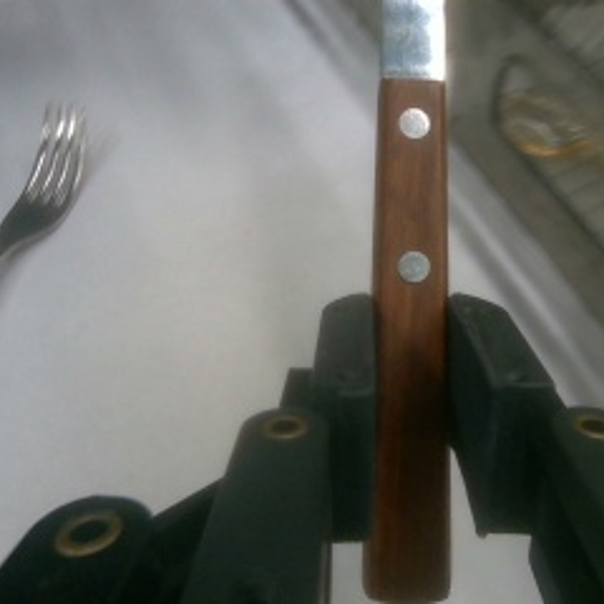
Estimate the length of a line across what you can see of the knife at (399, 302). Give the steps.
Actual size ≈ 1.2 cm
Edge pixels: (373, 302), (446, 302)
Apparent size = 446 − 373 = 73 px
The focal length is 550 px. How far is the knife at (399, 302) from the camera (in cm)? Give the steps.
Distance from the camera = focal length × actual size ÷ apparent size = 550 × 1.2 ÷ 73 = 9.0 cm
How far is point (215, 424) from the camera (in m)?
0.182
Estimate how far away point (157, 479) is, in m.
0.174
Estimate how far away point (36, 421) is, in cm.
18.4
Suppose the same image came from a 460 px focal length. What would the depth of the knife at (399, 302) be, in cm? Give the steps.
Distance from the camera = focal length × actual size ÷ apparent size = 460 × 1.2 ÷ 73 = 7.6 cm
